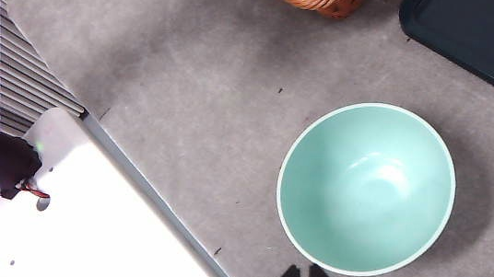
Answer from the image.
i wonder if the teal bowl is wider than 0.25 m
No.
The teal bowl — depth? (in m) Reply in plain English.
Looks like 0.331 m.
